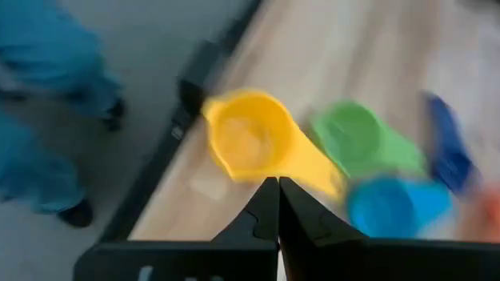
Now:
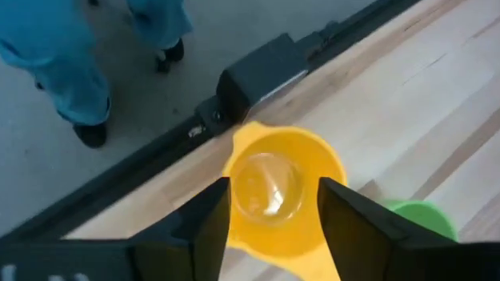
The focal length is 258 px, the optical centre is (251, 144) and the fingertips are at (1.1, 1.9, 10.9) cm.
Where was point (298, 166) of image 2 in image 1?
[255, 119]
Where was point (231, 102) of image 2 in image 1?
[192, 99]
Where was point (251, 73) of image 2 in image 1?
[197, 73]
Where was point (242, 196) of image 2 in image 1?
[231, 158]
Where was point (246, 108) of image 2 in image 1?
[203, 99]
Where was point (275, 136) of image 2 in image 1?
[232, 105]
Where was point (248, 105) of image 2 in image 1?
[203, 92]
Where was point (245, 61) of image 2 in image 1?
[190, 68]
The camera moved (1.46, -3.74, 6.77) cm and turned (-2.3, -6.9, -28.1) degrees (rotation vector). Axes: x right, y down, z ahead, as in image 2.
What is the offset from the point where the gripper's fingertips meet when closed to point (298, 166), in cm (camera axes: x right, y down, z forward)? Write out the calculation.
Same point in image 1: (255, 119)
Lens distortion: small
With the camera's turn undone = (255, 119) rotated by (2.3, 6.9, 28.1) degrees = (299, 121)
Disparity in y = 121 - 166 = -45 px
Pixels from centre = 121 - 144 = -23 px
Depth = (focal length · move down - pixels from centre · move ahead) / disparity = (258 · (-3.74) - (-23) · 6.77) / (-45) = (-964.92 - (-155.71)) / (-45) = -809.21 / (-45) = 18.0 cm
Right of the camera = (x - centre x) · depth / focal length = (298 - 251) · 18.0 / 258 = 3.3 cm
Down from the camera = (y - centre y) · depth / focal length = (166 - 144) · 18.0 / 258 = 1.5 cm
From the fingertips = (right, down, depth) - fingertips = (3.3, 1.5, 18.0) - (1.1, 1.9, 10.9) = (2.2, -0.4, 7.1) cm
Is that point where the fingertips would close? no
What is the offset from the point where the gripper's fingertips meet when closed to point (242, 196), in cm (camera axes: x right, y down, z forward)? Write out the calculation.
Same point in image 1: (231, 158)
Lens distortion: small
With the camera's turn undone = (231, 158) rotated by (2.3, 6.9, 28.1) degrees = (259, 144)
Disparity in y = 144 - 196 = -52 px
Pixels from centre = 144 - 144 = 0 px
Depth = (focal length · move down - pixels from centre · move ahead) / disparity = (258 · (-3.74) - 0 · 6.77) / (-52) = (-964.92 - 0) / (-52) = -964.92 / (-52) = 18.6 cm
Right of the camera = (x - centre x) · depth / focal length = (242 - 251) · 18.6 / 258 = -0.6 cm
Down from the camera = (y - centre y) · depth / focal length = (196 - 144) · 18.6 / 258 = 3.7 cm
From the fingertips = (right, down, depth) - fingertips = (-0.6, 3.7, 18.6) - (1.1, 1.9, 10.9) = (-1.7, 1.8, 7.7) cm
Is that point where the fingertips would close? no
